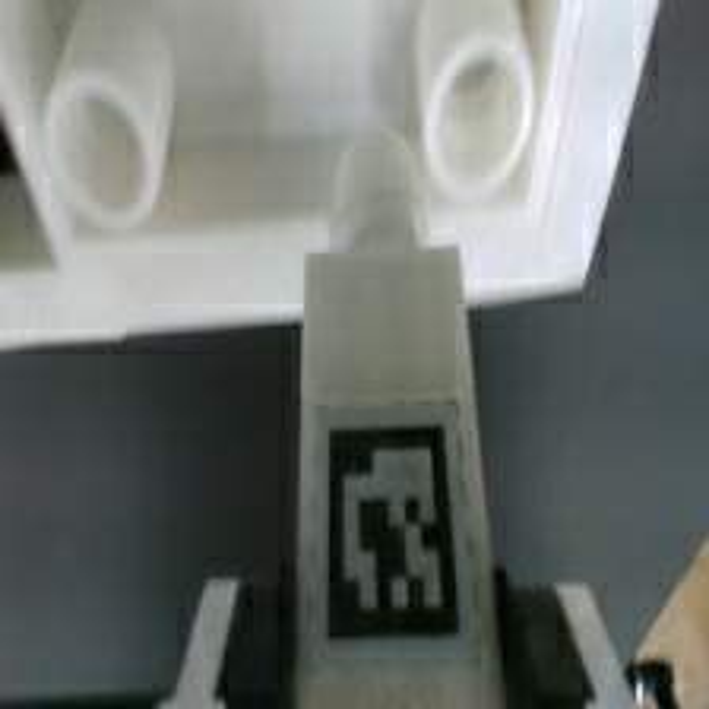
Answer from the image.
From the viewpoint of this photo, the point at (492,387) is 25.8 centimeters away.
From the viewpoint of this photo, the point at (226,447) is 27.0 centimeters away.
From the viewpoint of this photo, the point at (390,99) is 17.5 centimeters away.
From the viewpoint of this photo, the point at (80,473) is 27.5 centimeters away.
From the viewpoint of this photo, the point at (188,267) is 17.4 centimeters away.
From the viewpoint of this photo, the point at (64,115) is 14.7 centimeters away.
